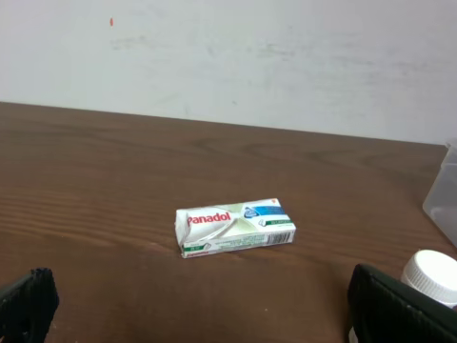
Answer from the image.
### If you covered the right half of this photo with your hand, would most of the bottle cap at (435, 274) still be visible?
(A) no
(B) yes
(A)

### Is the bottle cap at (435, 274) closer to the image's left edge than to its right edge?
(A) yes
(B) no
(B)

